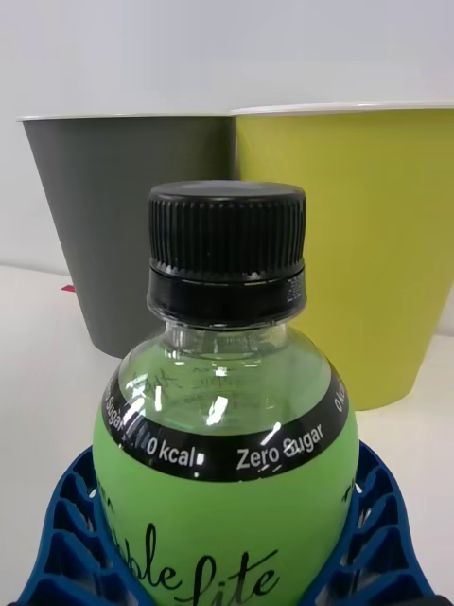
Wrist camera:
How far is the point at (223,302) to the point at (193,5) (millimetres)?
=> 444 mm.
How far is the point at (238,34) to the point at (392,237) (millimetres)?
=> 293 mm.
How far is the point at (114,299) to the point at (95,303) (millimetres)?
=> 29 mm.
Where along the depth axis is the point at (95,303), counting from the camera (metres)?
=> 0.369 m.
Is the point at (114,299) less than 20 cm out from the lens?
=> No.
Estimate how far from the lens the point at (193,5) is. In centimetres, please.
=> 38.8 cm.
